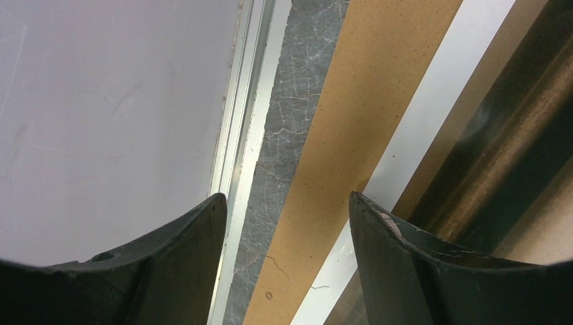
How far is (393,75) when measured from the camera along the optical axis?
13.5 cm

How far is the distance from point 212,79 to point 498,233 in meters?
0.221

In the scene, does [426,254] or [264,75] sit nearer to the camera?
[426,254]

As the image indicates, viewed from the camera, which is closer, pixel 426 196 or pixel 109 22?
pixel 426 196

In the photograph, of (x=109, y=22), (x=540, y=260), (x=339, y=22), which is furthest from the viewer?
(x=109, y=22)

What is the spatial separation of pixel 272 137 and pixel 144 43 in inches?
4.14

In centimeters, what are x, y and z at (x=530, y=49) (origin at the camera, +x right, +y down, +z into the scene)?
(8.9, -4.2, 10.8)

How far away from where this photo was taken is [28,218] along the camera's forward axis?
0.170 meters

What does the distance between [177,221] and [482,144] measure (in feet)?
0.406

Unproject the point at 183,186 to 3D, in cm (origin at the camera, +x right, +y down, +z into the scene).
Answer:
(-9.7, 2.1, 26.1)

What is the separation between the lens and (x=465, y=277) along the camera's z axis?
52mm

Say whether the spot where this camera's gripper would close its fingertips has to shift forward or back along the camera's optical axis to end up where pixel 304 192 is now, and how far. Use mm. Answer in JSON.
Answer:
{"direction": "forward", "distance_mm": 22}

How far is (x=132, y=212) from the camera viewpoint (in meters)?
0.228

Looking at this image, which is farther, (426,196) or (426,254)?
(426,196)

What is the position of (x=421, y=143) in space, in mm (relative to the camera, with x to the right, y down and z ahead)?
(59, -9, 132)

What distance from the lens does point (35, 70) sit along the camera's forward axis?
0.489 feet

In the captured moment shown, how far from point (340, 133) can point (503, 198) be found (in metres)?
0.077

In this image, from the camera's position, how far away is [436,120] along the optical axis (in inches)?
5.04

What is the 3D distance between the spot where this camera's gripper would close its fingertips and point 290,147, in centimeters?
3.7

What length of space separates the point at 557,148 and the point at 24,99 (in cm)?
24.2

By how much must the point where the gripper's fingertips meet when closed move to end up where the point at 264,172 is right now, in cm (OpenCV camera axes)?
(-1.5, -1.3, 3.7)

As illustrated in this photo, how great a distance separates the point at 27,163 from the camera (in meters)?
0.160

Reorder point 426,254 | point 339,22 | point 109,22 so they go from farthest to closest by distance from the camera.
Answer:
point 109,22 > point 339,22 > point 426,254

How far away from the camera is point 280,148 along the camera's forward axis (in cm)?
17.7

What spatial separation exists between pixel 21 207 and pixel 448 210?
22.8 centimetres

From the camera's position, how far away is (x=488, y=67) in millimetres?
115

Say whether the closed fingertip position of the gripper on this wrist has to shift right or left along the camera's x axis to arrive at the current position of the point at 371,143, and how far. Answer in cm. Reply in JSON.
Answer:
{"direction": "right", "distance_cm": 4.2}
